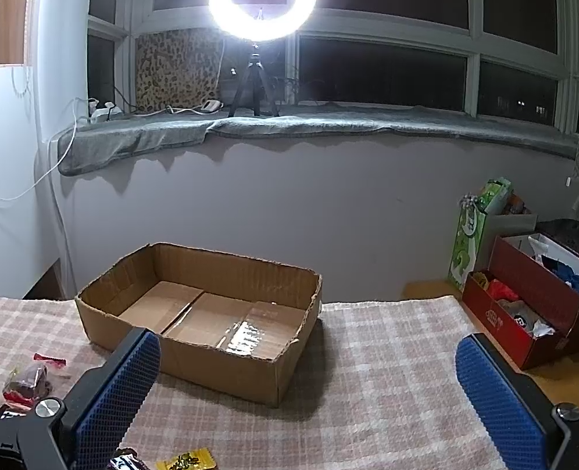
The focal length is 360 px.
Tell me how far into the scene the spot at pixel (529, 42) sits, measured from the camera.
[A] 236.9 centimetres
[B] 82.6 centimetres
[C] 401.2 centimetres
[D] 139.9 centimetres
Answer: [D] 139.9 centimetres
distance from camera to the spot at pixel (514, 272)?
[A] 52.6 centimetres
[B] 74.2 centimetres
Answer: [B] 74.2 centimetres
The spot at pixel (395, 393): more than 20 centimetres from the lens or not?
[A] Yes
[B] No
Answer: [A] Yes
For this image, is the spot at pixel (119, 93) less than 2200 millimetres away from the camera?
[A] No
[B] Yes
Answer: [B] Yes
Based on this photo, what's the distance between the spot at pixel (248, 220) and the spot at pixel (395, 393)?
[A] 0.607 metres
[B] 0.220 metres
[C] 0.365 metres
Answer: [A] 0.607 metres
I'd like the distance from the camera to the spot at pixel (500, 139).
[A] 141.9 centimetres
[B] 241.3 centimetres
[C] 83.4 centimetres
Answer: [C] 83.4 centimetres
